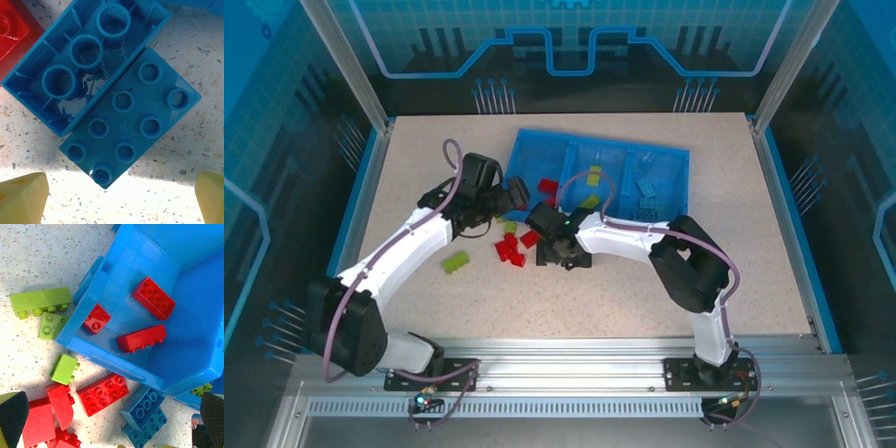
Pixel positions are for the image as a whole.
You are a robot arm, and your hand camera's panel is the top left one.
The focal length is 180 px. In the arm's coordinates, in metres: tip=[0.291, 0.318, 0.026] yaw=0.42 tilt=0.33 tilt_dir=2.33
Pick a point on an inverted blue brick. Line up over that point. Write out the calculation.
Inverted blue brick: at (85, 60)
Where the gripper would land: (121, 181)
Gap right in the picture ≈ -0.016 m
Gap up in the picture ≈ 0.060 m
Picture right, in the arm's axes = (cos(yaw), sin(yaw)) = (cos(0.42), sin(0.42)) = (0.913, 0.408)
Picture up, in the arm's axes = (-sin(yaw), cos(yaw)) = (-0.408, 0.913)
Move = gap right × picture right + gap up × picture up = -0.016 × (0.913, 0.408) + 0.060 × (-0.408, 0.913) = (-0.039, 0.048) m
New position = tip + move = (0.291, 0.318) + (-0.039, 0.048) = (0.252, 0.366) m
Distance to move = √((-0.039)² + 0.048²) = 0.062 m
Already lined up (within 0.02 m)? 0.062 ≥ 0.02, so no
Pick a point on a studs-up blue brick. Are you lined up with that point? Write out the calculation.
Studs-up blue brick: at (129, 126)
Where the gripper would land: (121, 181)
Gap right in the picture ≈ 0.005 m
Gap up in the picture ≈ 0.031 m
Picture right, in the arm's axes = (cos(yaw), sin(yaw)) = (cos(0.42), sin(0.42)) = (0.913, 0.408)
Picture up, in the arm's axes = (-sin(yaw), cos(yaw)) = (-0.408, 0.913)
Move = gap right × picture right + gap up × picture up = 0.005 × (0.913, 0.408) + 0.031 × (-0.408, 0.913) = (-0.008, 0.030) m
New position = tip + move = (0.291, 0.318) + (-0.008, 0.030) = (0.283, 0.348) m
Distance to move = √((-0.008)² + 0.030²) = 0.031 m
Lined up (within 0.02 m)? 0.031 ≥ 0.02, so no
